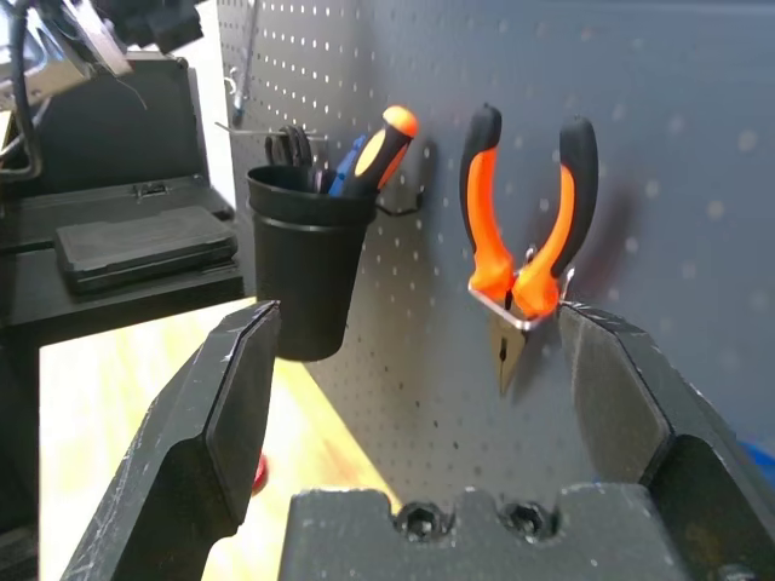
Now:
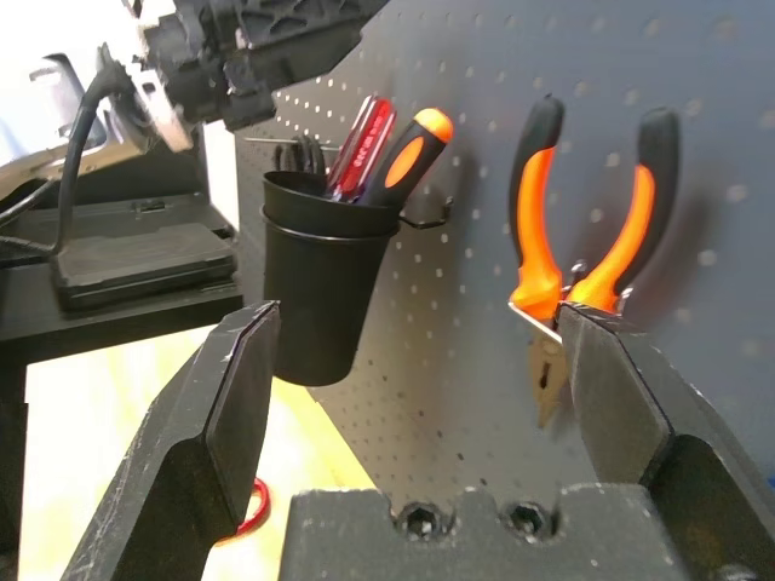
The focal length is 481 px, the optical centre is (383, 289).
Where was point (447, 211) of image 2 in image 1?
[420, 199]
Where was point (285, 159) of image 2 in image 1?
[275, 149]
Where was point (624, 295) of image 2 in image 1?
[567, 279]
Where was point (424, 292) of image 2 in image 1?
[403, 274]
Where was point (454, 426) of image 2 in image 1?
[432, 397]
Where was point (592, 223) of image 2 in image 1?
[541, 212]
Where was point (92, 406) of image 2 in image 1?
[102, 384]
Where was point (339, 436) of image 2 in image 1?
[334, 409]
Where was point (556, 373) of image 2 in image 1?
[512, 347]
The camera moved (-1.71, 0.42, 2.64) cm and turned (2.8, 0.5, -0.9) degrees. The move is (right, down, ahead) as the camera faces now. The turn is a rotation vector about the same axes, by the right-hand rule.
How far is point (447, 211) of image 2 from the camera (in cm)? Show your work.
Match in image 1: (420, 199)
Lens distortion: small
With the camera's turn undone = (420, 199) rotated by (-2.8, -0.5, 0.9) degrees = (417, 224)
Disparity in x = 417 - 447 = -30 px
Pixels from centre = 417 - 383 = 34 px
Depth = (focal length * move right - pixels from centre * move ahead) / disparity = (481 * (-1.71) - 34 * 2.64) / (-30) = (-822.51 - 89.76) / (-30) = -912.27 / (-30) = 30.4 cm
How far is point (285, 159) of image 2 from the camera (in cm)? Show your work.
Match in image 1: (275, 149)
Lens distortion: small
With the camera's turn undone = (275, 149) rotated by (-2.8, -0.5, 0.9) degrees = (274, 172)
Disparity in y = 172 - 159 = 13 px
Pixels from centre = 172 - 289 = -117 px
Depth = (focal length * move down - pixels from centre * move ahead) / disparity = (481 * 0.42 - (-117) * 2.64) / 13 = (202.02 - (-308.88)) / 13 = 510.9 / 13 = 39.3 cm
